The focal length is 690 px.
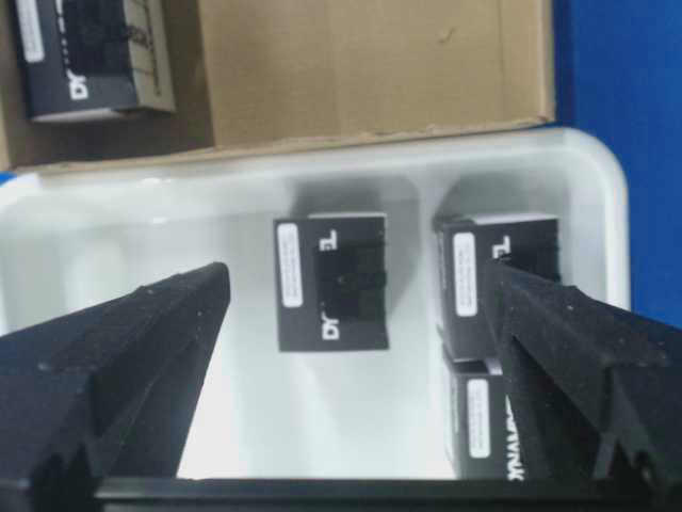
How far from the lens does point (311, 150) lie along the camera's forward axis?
0.29 m

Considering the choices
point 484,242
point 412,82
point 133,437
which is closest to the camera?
point 133,437

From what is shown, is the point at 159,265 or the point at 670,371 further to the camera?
the point at 159,265

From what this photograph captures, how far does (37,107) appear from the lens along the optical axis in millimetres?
281

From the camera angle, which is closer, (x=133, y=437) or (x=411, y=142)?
(x=133, y=437)

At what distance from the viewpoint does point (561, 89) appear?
0.33m

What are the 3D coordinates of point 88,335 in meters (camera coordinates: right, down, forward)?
(-0.037, 0.010, 0.103)

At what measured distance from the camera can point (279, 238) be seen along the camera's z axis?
291 millimetres

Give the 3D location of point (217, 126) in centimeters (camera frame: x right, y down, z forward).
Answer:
(-5.9, -6.9, 34.3)

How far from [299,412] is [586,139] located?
19.3cm

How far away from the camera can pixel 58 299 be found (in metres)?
0.35

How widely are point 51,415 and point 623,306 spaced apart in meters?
0.28

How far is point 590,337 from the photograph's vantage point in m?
0.11

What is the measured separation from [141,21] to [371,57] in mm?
108

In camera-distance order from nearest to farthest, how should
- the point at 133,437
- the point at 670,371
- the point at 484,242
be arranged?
the point at 670,371
the point at 133,437
the point at 484,242

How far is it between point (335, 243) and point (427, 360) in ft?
0.33

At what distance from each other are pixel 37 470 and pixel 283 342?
8.51 inches

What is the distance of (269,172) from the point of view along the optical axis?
11.82 inches

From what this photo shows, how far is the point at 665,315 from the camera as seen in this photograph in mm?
348

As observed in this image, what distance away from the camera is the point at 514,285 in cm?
13.8

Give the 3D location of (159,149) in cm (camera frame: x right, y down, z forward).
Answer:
(-8.8, -5.7, 34.5)

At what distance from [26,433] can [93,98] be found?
8.87 inches
